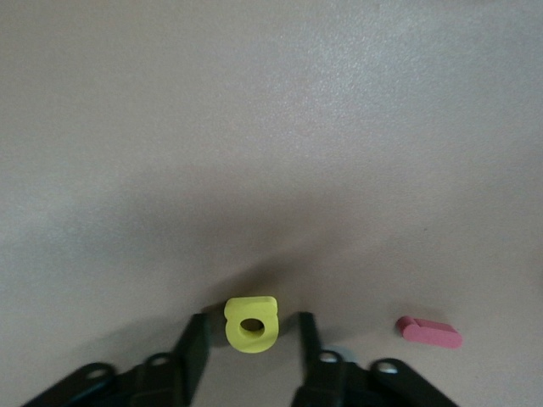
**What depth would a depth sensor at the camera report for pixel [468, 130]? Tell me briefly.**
That's 0.144 metres.

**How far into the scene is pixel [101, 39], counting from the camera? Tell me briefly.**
It's roughly 0.139 metres from the lens.

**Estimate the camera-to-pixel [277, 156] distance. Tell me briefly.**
Close to 0.146 metres.

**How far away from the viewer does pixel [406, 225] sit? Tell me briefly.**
0.151 metres or so.

